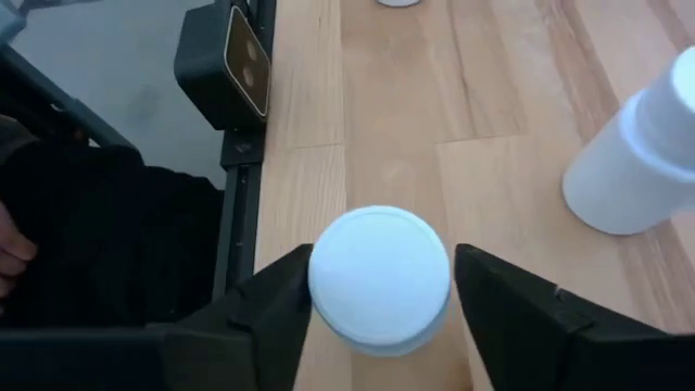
Under 4.3 inches from the camera, the point at (494, 129)? Answer yes or no.
no
From where this photo was taken, how far away is the pill bottle at (379, 279), in inches? Round it.
3 inches
How far away does the point at (235, 97) sit from the point where this was shot, in inches? Round it.
6 inches
How far from the camera would you say the point at (426, 307) is, in inches? Round it.
3 inches
Let me check the distance from the point at (522, 137) to the pill bottle at (379, 279). In inches, please. Round it.
5 inches
how far away is the point at (522, 137) from the camera in this shot
In inches, please. Round it.
7 inches
